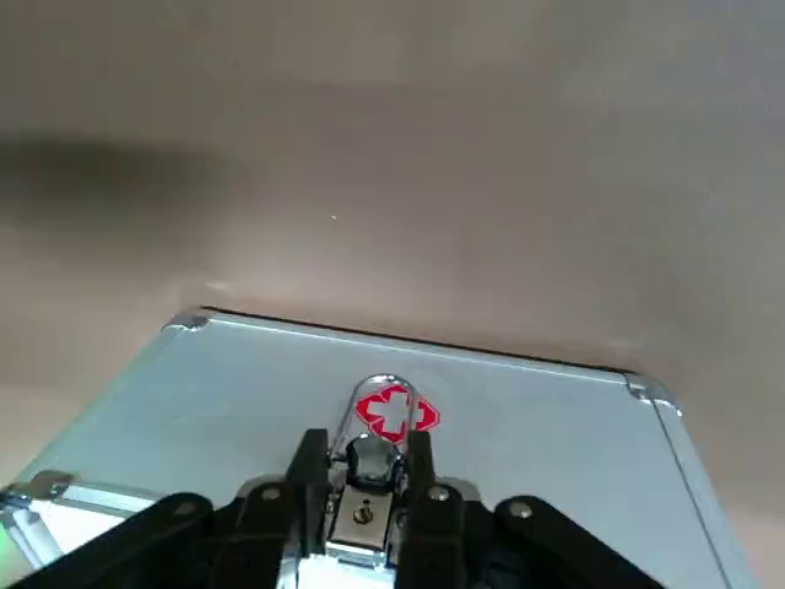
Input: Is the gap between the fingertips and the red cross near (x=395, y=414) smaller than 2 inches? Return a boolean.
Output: true
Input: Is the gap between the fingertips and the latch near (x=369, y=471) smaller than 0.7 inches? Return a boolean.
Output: true
